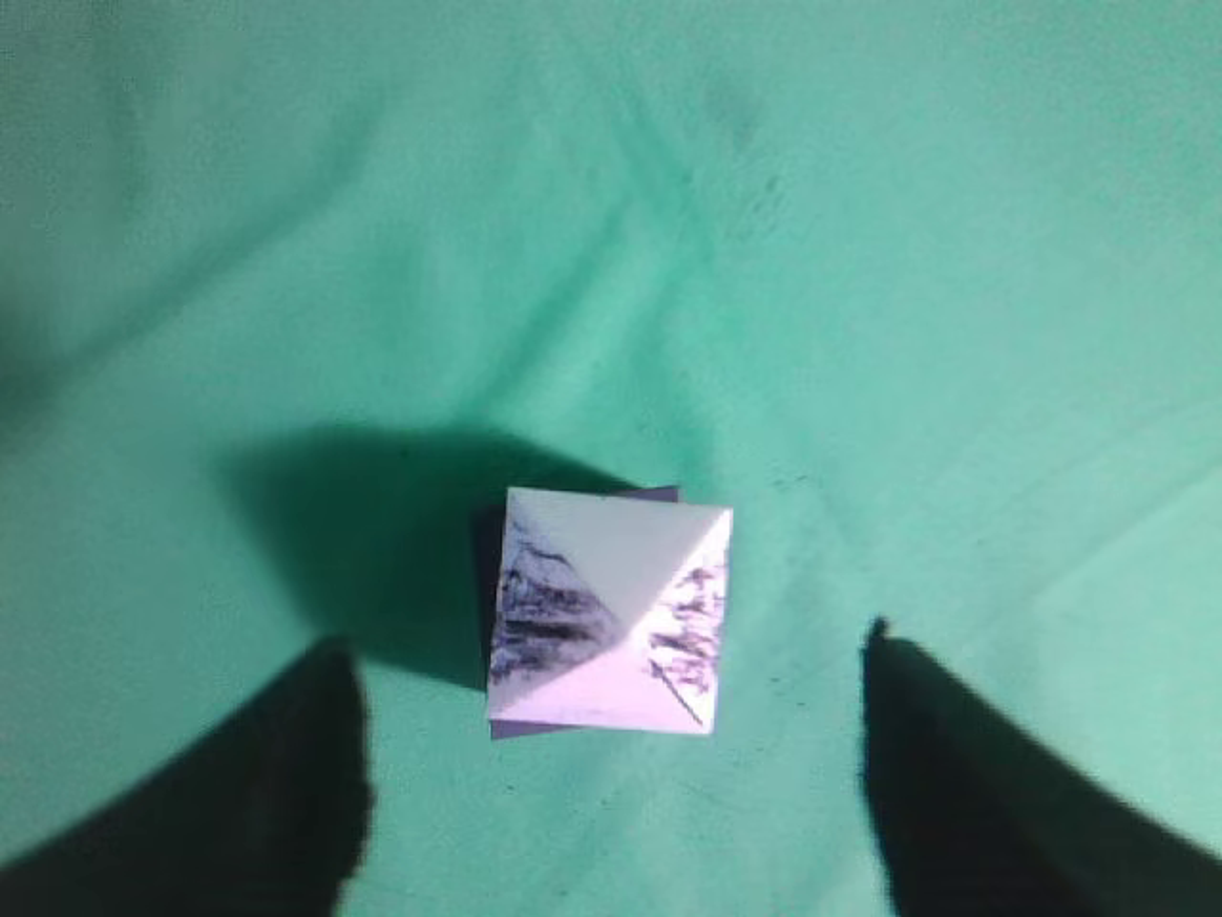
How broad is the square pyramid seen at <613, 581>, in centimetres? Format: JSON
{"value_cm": 5.9}
